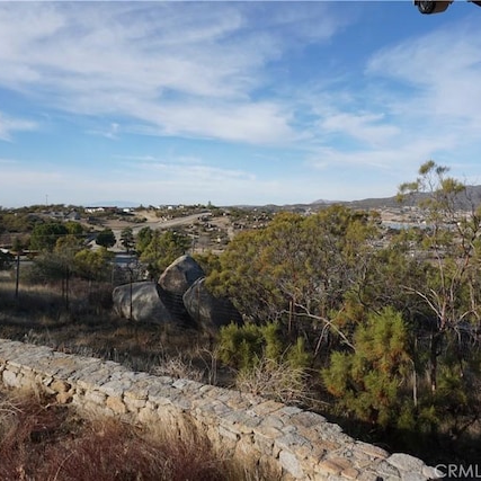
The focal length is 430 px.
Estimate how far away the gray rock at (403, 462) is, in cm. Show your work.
Endpoints: (388, 457), (423, 467)
True span ≈ 26.1 cm
Span in the image = √((423 - 388)² + (467 - 457)²) = 36 px
Distance from the camera = focal length × true span / span in the image = 430 × 26.1 / 36 = 311.8 cm
